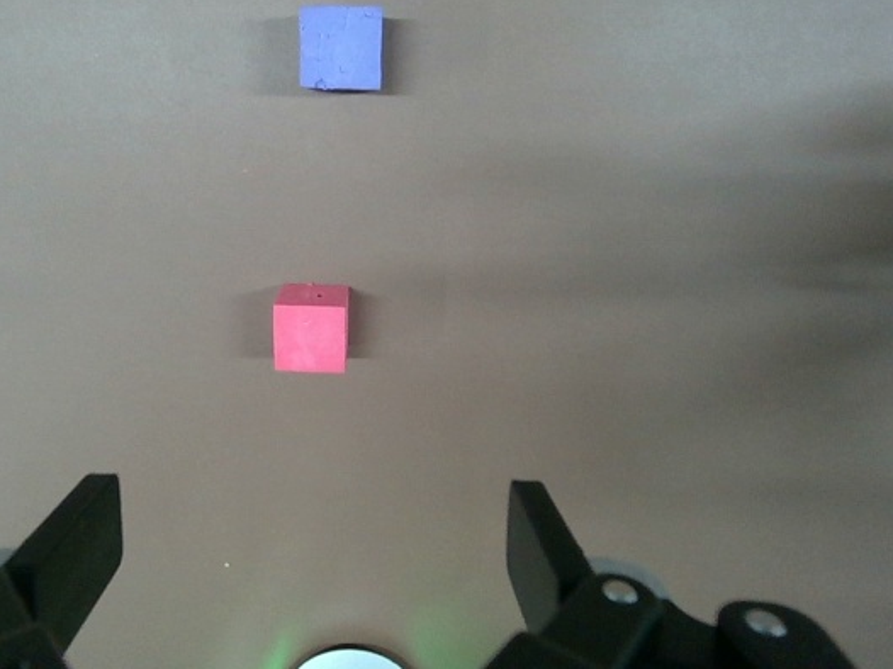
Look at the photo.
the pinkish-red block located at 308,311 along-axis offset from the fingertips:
0.377 m.
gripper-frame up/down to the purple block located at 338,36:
0.205 m up.
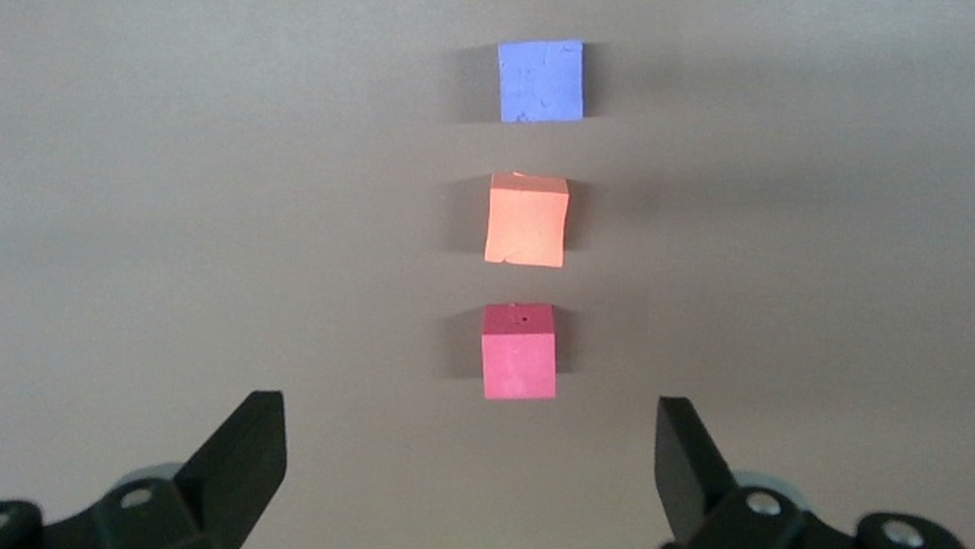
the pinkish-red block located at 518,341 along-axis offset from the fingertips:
0.345 m.
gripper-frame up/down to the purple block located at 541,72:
0.125 m up.
